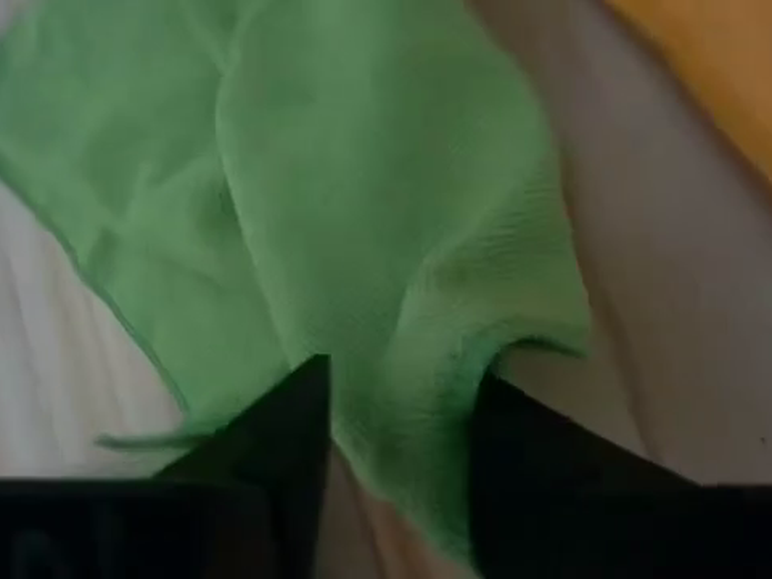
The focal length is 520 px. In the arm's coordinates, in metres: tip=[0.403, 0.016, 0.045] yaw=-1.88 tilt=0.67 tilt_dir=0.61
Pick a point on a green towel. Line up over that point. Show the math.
Green towel: pixel (314, 211)
Spot straight below the gripper: (396, 385)
Offset right in the image: about -0.029 m
Offset up in the image: about 0.042 m
Image right, in the arm's axes = (cos(yaw), sin(yaw)) = (cos(-1.88), sin(-1.88)) = (-0.304, -0.953)
Image up, in the arm's axes = (-sin(yaw), cos(yaw)) = (0.953, -0.304)
Move = offset right * image right + offset up * image up = -0.029 * (-0.304, -0.953) + 0.042 * (0.953, -0.304) = (0.049, 0.015) m
Goal = tip + move = (0.403, 0.016) + (0.049, 0.015) = (0.452, 0.031) m
Distance to move = sqrt(0.049^2 + 0.015^2) = 0.051 m
Lined up before the move (within 0.02 m)? 0.051 >= 0.02, so no
